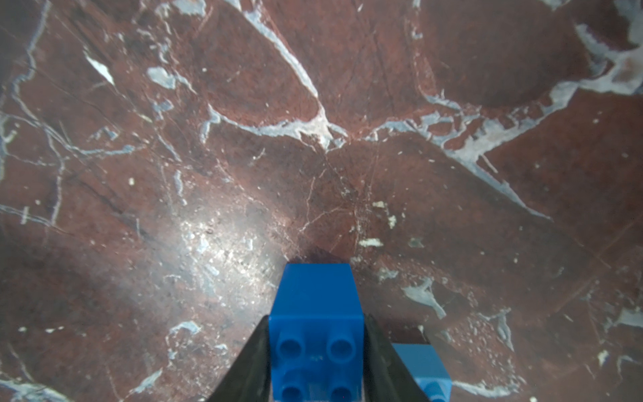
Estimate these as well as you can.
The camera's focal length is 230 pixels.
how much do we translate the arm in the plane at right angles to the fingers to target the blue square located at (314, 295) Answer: To face the blue square located at (314, 295) head-on, the hand should translate 0.1 cm left and 1.7 cm up.
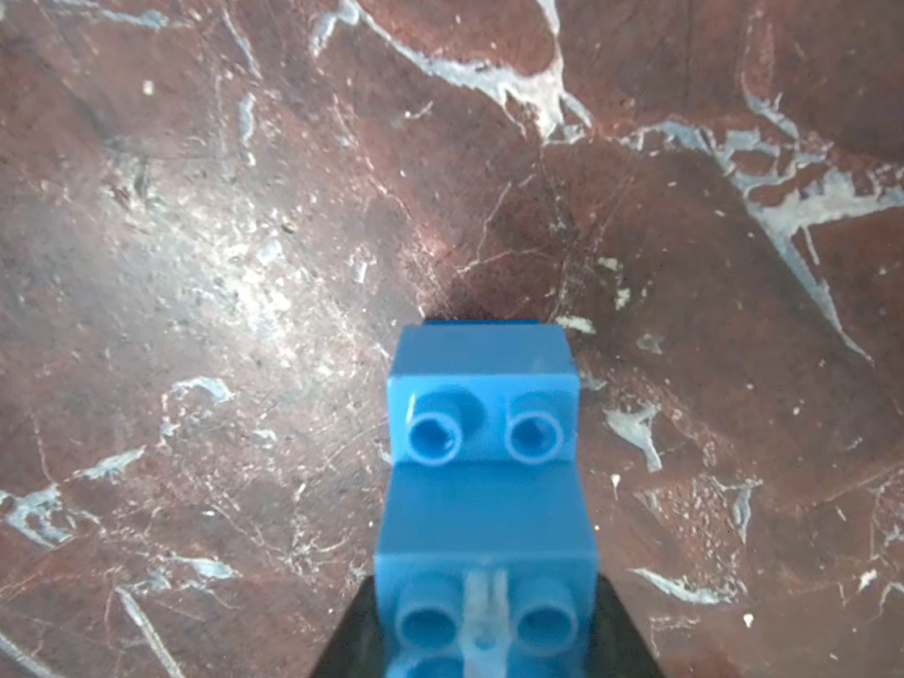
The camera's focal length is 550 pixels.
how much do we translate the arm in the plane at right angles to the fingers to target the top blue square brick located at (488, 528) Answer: To face the top blue square brick located at (488, 528) head-on, the hand should translate 0.0 cm right and 2.3 cm up.
